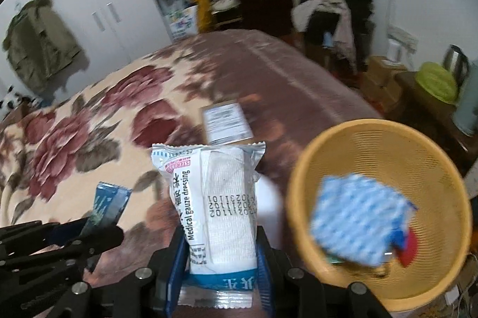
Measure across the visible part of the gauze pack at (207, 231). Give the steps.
True span ≈ 7.1 cm
Opposite edges: (207, 145), (207, 288)
Span in pixels = 288 - 145 = 143 px
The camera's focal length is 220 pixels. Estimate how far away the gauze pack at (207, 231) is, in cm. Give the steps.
Depth = focal length × true span / span in pixels = 220 × 7.1 / 143 = 10.9 cm
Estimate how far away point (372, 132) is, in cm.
27.2
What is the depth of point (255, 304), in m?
0.270
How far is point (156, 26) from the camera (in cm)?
133.9
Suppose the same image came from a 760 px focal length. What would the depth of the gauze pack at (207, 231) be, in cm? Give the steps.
Depth = focal length × true span / span in pixels = 760 × 7.1 / 143 = 37.7 cm
